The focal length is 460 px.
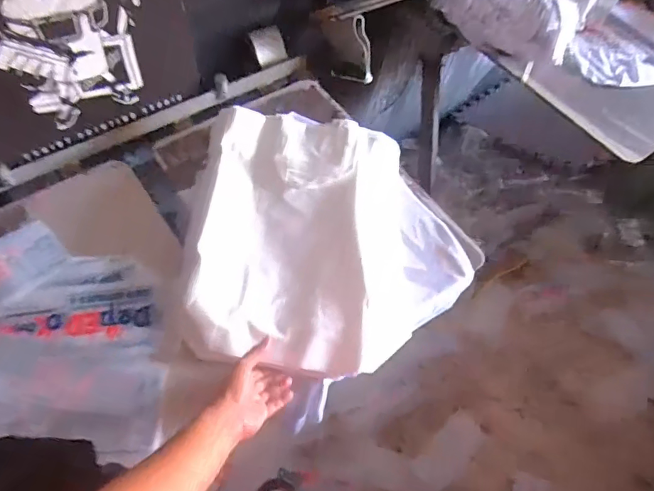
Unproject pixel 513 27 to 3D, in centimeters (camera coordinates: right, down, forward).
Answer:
(42.0, -49.4, 108.0)

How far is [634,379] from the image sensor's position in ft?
5.37

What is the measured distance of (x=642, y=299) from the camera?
67.30 inches

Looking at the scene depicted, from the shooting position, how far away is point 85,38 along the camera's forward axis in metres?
0.75

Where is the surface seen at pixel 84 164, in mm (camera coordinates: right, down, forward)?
(-482, -162, 869)

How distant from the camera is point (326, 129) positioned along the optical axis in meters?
0.89

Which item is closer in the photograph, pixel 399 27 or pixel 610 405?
pixel 399 27

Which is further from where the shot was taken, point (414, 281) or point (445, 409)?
point (445, 409)

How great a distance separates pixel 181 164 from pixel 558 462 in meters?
1.57

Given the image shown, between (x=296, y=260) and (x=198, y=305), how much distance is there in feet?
0.59

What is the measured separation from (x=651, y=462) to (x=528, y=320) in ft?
1.74

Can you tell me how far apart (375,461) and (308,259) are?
89.6 cm

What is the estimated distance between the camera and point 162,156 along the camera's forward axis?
87.7 centimetres

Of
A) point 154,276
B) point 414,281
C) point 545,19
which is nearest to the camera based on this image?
point 154,276

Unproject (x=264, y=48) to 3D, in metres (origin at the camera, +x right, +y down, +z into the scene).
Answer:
(-0.140, -0.439, 1.011)

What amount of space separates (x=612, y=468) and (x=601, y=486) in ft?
0.22

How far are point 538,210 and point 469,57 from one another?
671 mm

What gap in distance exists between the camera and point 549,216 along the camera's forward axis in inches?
71.40

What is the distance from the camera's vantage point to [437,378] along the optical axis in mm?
1444

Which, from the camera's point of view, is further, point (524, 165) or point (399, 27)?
point (524, 165)

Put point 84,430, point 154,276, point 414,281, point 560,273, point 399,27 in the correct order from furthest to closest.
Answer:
point 560,273 → point 399,27 → point 414,281 → point 154,276 → point 84,430

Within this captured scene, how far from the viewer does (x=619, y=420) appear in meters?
1.60

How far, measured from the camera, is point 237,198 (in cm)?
79.7
